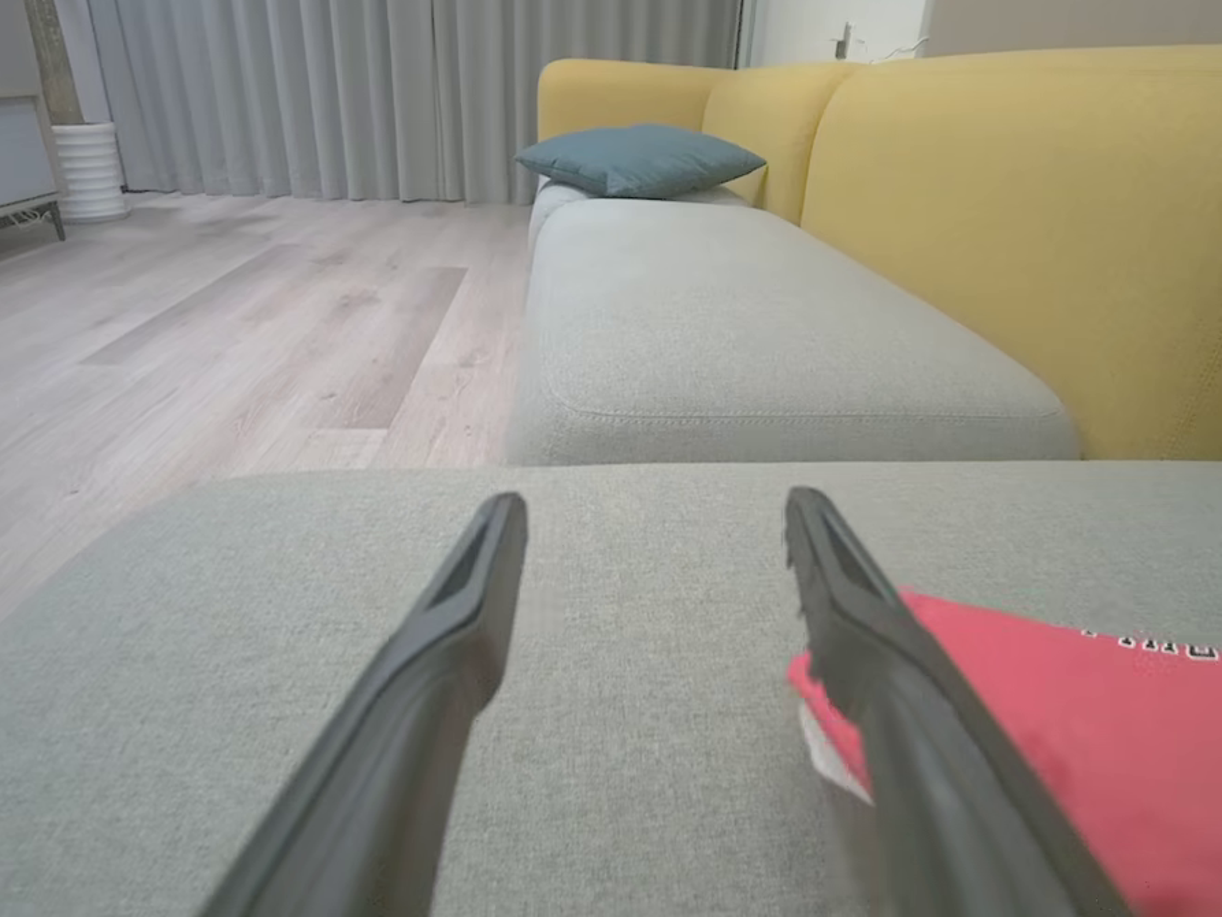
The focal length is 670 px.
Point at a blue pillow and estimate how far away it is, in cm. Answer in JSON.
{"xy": [617, 162], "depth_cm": 156.2}
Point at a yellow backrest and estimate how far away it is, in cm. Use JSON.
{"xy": [1207, 223], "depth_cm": 57.4}
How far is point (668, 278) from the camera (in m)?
0.877
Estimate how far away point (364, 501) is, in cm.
38.7
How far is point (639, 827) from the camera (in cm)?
21.2
